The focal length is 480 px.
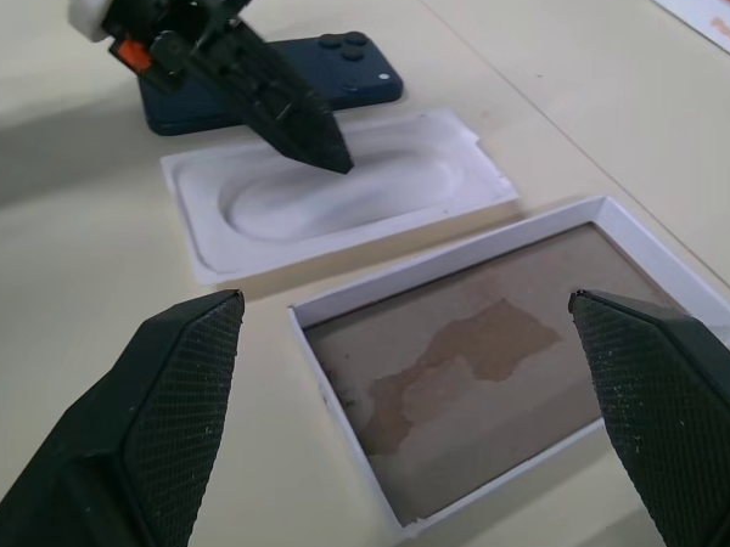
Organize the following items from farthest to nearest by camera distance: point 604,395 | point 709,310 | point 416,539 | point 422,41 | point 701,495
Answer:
point 422,41, point 709,310, point 416,539, point 604,395, point 701,495

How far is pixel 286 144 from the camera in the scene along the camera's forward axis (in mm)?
234

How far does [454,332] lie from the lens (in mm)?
221

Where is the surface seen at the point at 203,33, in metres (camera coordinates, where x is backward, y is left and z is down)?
(-0.191, 0.065, -0.096)

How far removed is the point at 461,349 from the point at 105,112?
252 millimetres

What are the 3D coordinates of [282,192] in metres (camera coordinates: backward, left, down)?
(-0.254, 0.043, -0.043)

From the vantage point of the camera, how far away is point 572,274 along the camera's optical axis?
250 mm

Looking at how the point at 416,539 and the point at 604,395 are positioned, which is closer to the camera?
the point at 604,395

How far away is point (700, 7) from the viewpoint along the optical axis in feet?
1.369

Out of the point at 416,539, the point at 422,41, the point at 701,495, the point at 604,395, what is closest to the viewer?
the point at 701,495

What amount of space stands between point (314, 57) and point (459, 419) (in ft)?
0.822

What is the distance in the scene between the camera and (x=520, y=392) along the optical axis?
0.676 ft

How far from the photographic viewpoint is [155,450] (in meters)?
0.063

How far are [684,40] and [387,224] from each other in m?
0.367

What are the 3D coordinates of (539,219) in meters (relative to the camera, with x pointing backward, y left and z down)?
(-0.248, -0.091, -0.028)

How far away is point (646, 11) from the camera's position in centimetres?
44.3

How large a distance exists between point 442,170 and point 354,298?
10.7 cm

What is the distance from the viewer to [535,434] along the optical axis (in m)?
0.194

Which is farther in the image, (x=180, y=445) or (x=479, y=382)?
(x=479, y=382)

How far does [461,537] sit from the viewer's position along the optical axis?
0.169 metres

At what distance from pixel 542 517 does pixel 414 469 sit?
0.163 ft

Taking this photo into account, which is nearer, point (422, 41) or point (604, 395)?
point (604, 395)

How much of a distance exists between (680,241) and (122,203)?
306 millimetres
